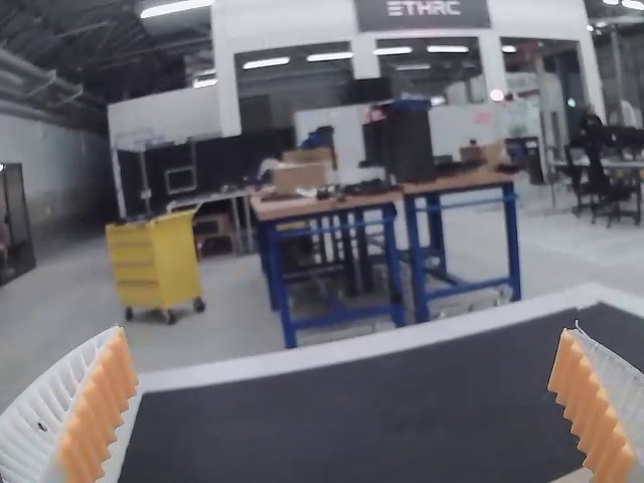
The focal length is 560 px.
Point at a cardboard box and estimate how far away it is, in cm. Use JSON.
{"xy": [289, 176], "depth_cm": 375.4}
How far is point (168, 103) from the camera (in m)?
8.502
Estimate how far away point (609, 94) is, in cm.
864.0
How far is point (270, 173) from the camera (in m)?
4.393
